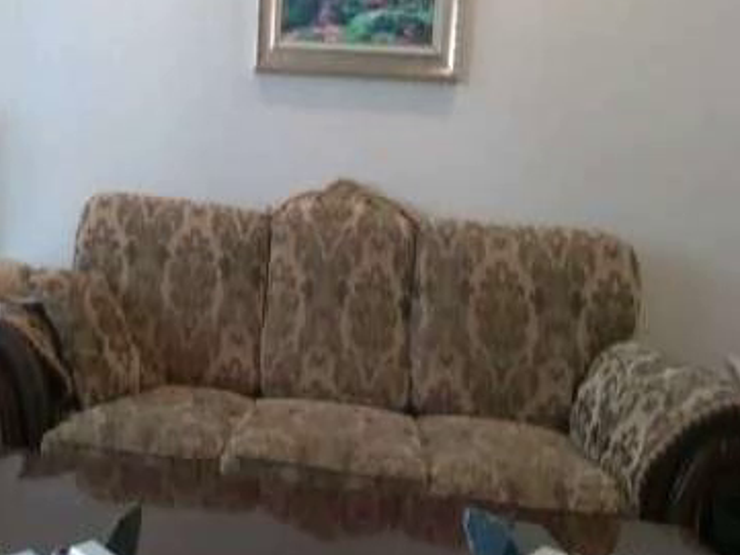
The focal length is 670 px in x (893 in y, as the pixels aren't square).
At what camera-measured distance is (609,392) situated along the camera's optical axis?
217.7cm

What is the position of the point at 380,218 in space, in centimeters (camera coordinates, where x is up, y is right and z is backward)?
(16.5, 2.7, -248.9)

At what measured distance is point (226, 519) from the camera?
1.208m

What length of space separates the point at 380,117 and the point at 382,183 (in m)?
0.196

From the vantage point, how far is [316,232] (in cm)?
246.0

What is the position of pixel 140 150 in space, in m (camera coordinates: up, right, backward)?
(0.406, -0.969, -2.707)

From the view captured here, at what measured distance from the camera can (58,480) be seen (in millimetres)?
1285

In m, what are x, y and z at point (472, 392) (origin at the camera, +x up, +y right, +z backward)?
(-0.296, 0.340, -2.367)

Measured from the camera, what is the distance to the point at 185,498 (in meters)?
1.265

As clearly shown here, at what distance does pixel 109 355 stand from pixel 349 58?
1.303 metres

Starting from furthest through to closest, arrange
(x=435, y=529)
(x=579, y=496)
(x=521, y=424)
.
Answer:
1. (x=521, y=424)
2. (x=579, y=496)
3. (x=435, y=529)

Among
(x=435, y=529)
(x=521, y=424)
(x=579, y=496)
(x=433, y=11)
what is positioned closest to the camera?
(x=435, y=529)

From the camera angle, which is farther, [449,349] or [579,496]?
[449,349]

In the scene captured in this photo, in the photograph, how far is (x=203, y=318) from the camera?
2.383 m

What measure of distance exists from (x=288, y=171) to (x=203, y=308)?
59.3 centimetres

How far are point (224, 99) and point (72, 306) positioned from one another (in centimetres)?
100.1

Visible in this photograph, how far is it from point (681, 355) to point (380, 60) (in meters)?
1.432

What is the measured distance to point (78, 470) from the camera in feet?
4.417

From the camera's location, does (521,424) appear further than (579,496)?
Yes

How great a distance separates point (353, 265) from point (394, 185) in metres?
0.406

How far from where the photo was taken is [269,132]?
2.715 m

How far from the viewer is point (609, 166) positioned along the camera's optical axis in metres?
2.729

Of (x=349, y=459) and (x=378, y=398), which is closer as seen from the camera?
(x=349, y=459)
